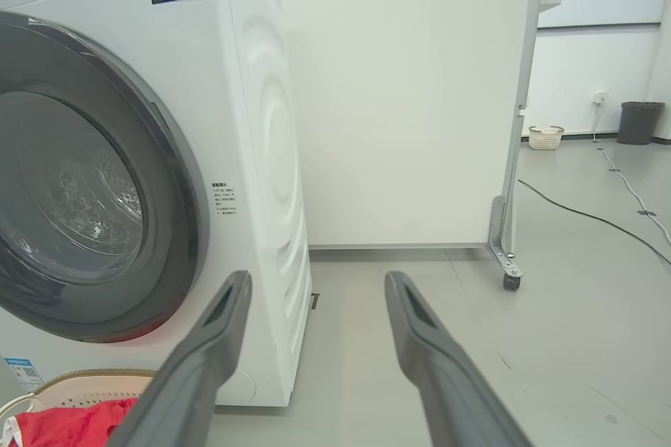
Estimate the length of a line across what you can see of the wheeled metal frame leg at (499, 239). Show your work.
Actual size: about 24.9 cm
Opposite edges: (492, 206), (511, 289)
Size in pixels = sqrt((511 - 492)^2 + (289 - 206)^2) = 85 px
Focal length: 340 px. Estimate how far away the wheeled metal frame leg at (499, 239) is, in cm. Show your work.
Depth = focal length * actual size / size in pixels = 340 * 24.9 / 85 = 99.6 cm
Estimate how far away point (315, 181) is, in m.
1.045
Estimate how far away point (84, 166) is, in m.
0.489
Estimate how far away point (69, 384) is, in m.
0.594
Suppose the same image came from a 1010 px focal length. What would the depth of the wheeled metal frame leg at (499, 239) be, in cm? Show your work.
Depth = focal length * actual size / size in pixels = 1010 * 24.9 / 85 = 295.9 cm
